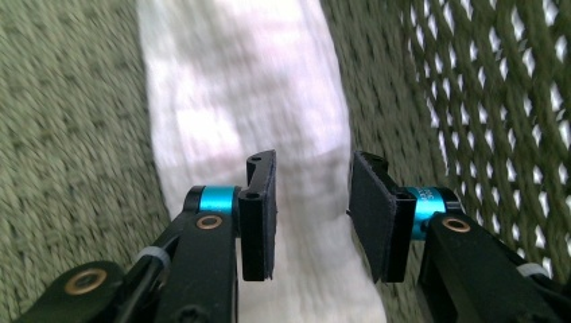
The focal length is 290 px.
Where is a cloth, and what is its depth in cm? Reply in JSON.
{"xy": [244, 90], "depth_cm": 13.4}
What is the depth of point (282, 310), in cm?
13.7
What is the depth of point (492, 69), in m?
0.108
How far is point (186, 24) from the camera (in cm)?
13.1
